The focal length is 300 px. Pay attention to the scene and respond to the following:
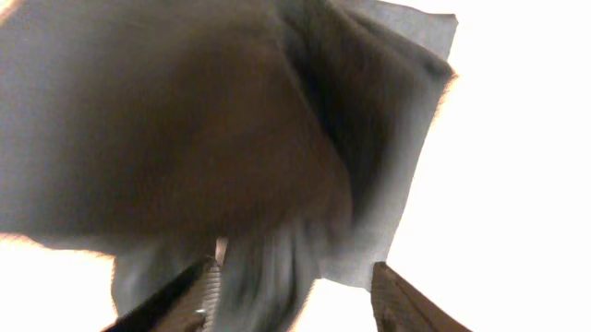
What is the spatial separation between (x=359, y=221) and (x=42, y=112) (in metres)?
0.216

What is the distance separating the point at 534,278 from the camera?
27.2 cm

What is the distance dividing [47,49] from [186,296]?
18.7cm

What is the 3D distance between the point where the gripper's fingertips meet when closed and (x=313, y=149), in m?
0.115

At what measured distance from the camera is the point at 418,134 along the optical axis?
208mm

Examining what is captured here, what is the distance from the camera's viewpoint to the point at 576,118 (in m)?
0.216

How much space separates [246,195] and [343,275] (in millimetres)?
113

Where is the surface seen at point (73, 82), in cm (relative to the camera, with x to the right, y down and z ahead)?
(-13.2, -5.0, 17.6)

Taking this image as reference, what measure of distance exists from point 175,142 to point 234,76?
0.180 feet

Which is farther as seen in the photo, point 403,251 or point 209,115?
point 403,251

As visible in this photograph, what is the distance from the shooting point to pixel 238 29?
7.09 inches

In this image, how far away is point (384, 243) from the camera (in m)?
0.241

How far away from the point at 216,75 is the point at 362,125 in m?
0.097

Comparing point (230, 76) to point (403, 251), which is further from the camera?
point (403, 251)

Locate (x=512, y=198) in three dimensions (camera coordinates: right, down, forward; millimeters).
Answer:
(174, 26, 239)

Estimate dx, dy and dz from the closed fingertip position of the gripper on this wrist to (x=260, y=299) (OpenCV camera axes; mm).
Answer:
(-24, 60, 117)

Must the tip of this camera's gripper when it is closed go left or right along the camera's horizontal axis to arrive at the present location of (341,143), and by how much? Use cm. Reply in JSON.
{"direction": "right", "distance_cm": 3.1}

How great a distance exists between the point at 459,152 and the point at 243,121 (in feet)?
0.521

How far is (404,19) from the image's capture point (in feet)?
0.607

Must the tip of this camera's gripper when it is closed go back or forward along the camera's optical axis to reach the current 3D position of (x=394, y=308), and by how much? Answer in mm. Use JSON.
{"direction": "back", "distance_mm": 22}

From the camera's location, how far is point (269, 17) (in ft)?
0.591

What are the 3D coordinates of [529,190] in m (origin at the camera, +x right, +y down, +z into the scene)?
(0.186, 0.019, 0.237)

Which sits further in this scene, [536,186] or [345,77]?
[536,186]

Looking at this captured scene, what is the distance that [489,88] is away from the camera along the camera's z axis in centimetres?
20.5

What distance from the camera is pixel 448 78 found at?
0.654 feet
